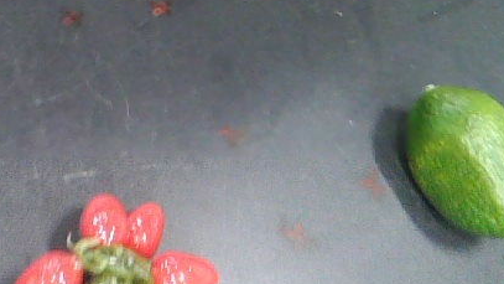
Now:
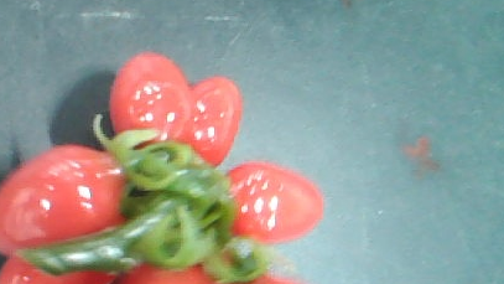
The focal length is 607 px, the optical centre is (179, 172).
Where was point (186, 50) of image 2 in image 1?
[130, 188]
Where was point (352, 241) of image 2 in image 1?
out of view
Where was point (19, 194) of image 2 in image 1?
[27, 281]
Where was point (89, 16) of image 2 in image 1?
[68, 177]
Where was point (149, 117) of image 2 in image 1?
[101, 232]
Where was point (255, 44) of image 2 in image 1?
[175, 178]
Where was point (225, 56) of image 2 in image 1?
[156, 189]
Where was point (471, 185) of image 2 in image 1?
[337, 251]
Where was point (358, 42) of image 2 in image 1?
[244, 168]
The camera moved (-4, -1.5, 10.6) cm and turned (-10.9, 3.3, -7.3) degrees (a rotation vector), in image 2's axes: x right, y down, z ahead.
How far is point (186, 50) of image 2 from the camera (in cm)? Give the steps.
Match in image 1: (130, 188)
Lens distortion: small
With the camera's turn undone = (130, 188) rotated by (10.9, -3.3, 7.3) degrees = (99, 63)
Disparity in x = 99 - 186 = -87 px
Pixels from centre = 99 - 179 = -80 px
Depth = (focal length * move right - pixels from centre * move ahead) / disparity = (607 * (-4) - (-80) * 10.6) / (-87) = (-2428 - (-848)) / (-87) = -1580 / (-87) = 18.2 cm
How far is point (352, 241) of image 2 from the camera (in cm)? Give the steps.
Match in image 1: out of view, so can't triangulate
Depth ≈ 19.0 cm
